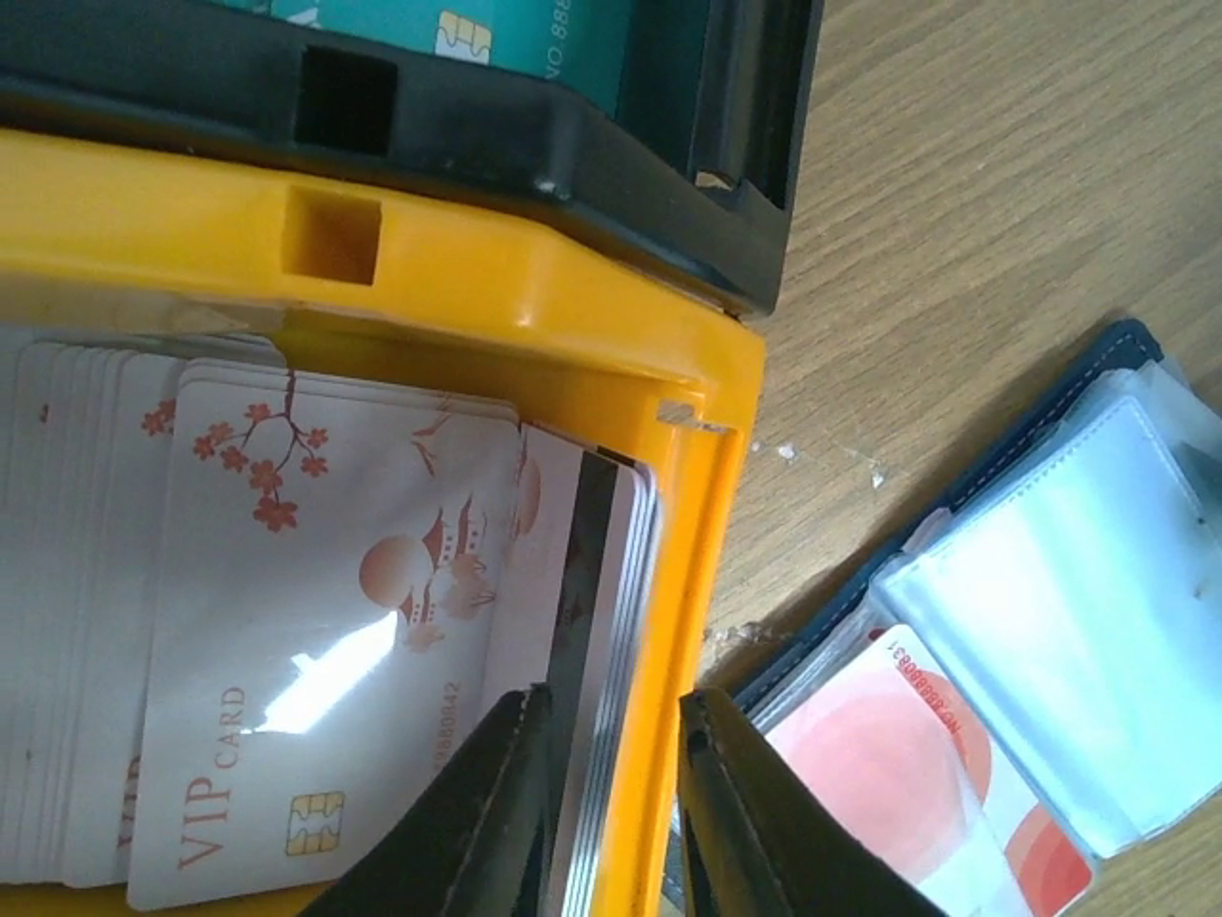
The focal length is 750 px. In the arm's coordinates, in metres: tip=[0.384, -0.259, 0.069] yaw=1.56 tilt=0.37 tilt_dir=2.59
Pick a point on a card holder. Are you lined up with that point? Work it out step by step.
Card holder: pixel (1127, 344)
Spot straight below the gripper: (614, 735)
Gap right in the image ≈ 0.124 m
Gap up in the image ≈ 0.050 m
Image right, in the arm's axes = (cos(yaw), sin(yaw)) = (cos(1.56), sin(1.56)) = (0.011, 1.000)
Image up, in the arm's axes = (-sin(yaw), cos(yaw)) = (-1.000, 0.011)
Move = gap right · image right + gap up · image up = 0.124 · (0.011, 1.000) + 0.050 · (-1.000, 0.011) = (-0.049, 0.125) m
New position = tip + move = (0.384, -0.259) + (-0.049, 0.125) = (0.335, -0.134) m
Distance to move = √((-0.049)² + 0.125²) = 0.134 m
Lined up (within 0.02 m)? 0.134 ≥ 0.02, so no
